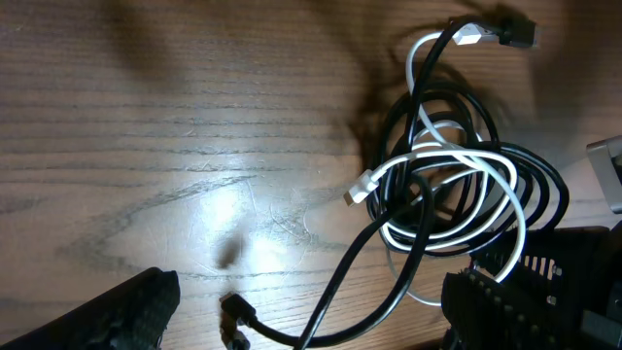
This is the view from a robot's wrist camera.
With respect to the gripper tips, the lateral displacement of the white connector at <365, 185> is 3.1 cm to the right.
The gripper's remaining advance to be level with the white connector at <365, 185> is 8.8 cm.
